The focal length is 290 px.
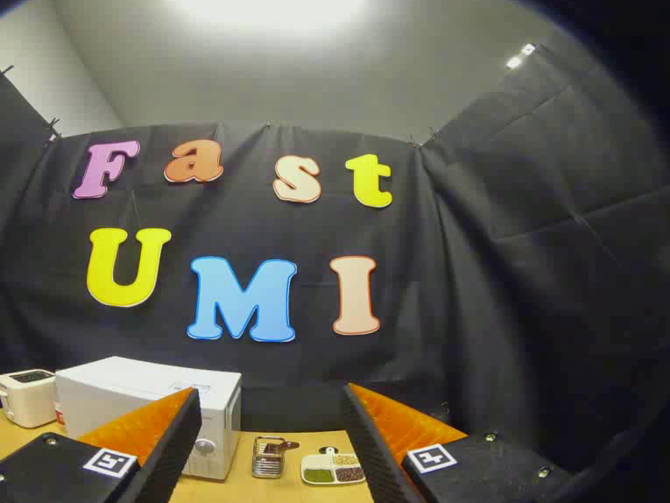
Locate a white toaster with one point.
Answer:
(26,397)

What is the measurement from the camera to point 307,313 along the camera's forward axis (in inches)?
34.93

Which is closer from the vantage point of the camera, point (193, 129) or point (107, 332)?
point (107, 332)

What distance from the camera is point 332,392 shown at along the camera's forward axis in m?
0.82

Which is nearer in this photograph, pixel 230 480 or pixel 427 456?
pixel 427 456

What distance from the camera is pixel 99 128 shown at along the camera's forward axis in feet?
5.14

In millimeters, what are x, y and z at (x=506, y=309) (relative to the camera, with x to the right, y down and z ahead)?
(561, 187, 759)

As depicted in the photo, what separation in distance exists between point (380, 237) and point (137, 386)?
0.94 m

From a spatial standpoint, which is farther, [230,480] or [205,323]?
[205,323]

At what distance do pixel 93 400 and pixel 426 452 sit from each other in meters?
0.63

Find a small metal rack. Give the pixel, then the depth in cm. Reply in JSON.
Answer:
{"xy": [269, 456], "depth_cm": 43.4}

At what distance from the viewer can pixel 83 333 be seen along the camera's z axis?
2.028 feet

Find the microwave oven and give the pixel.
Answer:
(147, 399)

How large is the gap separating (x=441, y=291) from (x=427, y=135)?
884mm

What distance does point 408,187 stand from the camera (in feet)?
3.83

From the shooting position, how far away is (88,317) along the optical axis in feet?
2.10

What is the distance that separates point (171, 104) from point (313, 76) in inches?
50.85

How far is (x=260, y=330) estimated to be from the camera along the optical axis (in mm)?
826

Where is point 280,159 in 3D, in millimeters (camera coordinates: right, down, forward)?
(-200, -424, 1055)

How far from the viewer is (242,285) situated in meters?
0.85
